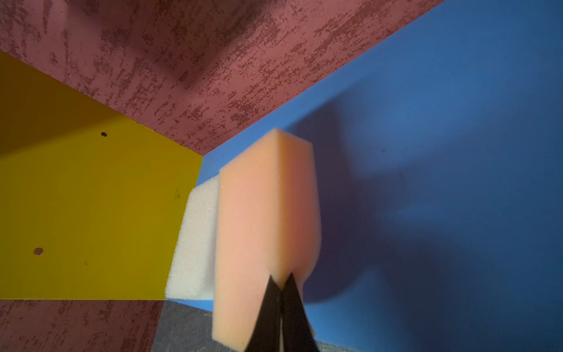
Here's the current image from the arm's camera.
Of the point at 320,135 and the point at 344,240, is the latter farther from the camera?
no

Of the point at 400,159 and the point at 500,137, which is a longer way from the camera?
the point at 400,159

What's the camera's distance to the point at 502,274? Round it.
8cm

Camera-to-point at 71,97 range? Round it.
23cm

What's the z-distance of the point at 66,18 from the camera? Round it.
26cm

